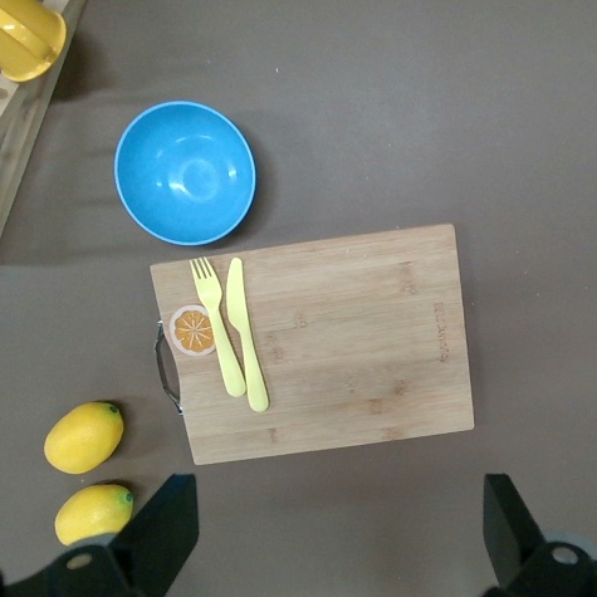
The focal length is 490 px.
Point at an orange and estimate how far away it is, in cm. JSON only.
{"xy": [190, 326], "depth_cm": 52.8}
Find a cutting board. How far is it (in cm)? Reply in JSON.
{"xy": [358, 327], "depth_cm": 53.5}
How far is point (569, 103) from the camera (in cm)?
51.0
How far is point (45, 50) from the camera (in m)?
0.417
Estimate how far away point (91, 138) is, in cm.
50.7
